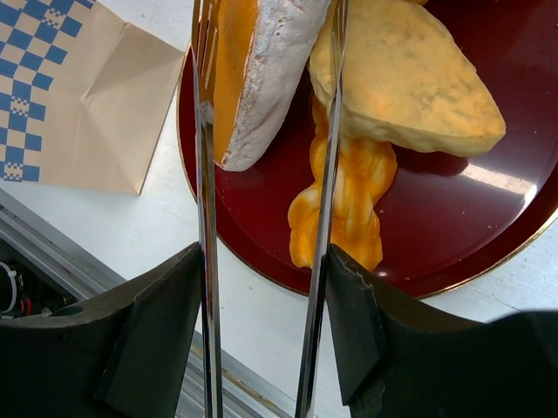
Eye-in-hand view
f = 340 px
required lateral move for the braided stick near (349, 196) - right
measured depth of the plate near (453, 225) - 23.8 centimetres
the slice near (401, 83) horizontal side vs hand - right
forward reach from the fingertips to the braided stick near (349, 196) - 8.0 centimetres
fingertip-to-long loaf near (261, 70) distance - 9.9 centimetres
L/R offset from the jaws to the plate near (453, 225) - 12.8 centimetres right
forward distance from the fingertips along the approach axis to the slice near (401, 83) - 8.2 centimetres
